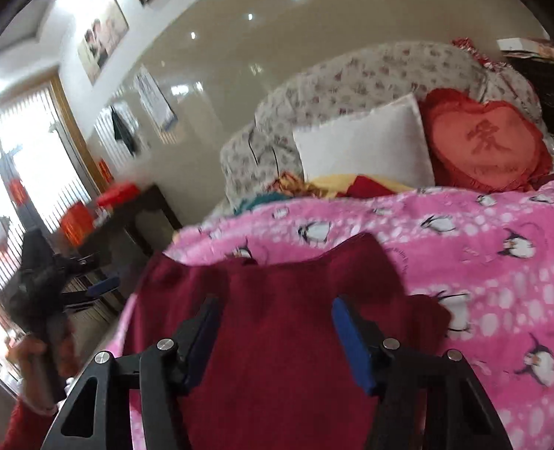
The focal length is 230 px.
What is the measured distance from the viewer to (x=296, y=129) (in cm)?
73.7

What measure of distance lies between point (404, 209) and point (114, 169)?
2.349 m

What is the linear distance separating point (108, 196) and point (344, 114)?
188.7 cm

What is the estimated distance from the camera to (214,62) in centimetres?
96.0

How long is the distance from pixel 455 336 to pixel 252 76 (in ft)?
3.927

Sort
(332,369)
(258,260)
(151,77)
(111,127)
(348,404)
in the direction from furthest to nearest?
(111,127), (151,77), (258,260), (332,369), (348,404)

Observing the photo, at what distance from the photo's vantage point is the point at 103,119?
1.453 m

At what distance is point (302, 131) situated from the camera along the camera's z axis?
0.717 m

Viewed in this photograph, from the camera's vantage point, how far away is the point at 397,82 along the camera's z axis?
0.531m

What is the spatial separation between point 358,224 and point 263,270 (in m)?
0.164

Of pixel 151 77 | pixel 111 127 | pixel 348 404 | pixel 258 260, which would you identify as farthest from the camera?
pixel 111 127

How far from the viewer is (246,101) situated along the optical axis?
104.3 centimetres

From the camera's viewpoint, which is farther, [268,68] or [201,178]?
[201,178]

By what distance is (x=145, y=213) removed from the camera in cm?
189.8

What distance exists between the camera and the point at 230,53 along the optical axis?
90.9cm

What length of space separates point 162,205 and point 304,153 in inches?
56.45

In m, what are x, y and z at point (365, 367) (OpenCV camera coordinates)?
(0.031, 0.049, 0.064)

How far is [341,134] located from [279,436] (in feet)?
2.194

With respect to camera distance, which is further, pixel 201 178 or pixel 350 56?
pixel 201 178

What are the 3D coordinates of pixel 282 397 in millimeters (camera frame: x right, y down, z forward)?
(5, 131, 138)

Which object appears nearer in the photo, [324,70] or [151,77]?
[324,70]

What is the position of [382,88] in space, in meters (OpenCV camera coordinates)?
(0.325, -0.428, 0.561)

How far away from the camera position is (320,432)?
0.109 metres
